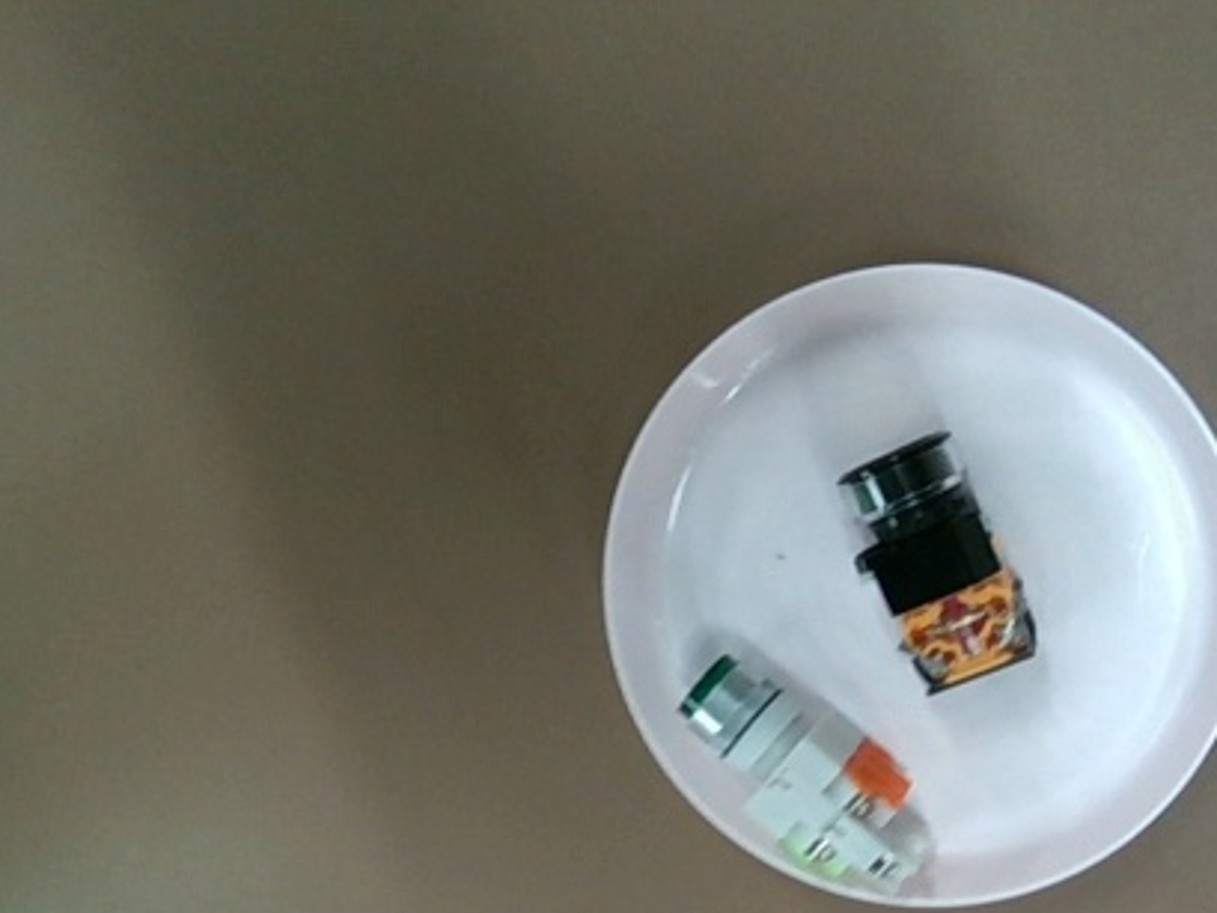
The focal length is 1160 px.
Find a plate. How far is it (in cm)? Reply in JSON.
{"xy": [1045, 759], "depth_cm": 33.8}
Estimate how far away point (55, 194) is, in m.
0.40
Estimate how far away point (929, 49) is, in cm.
32.0
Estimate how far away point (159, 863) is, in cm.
43.2
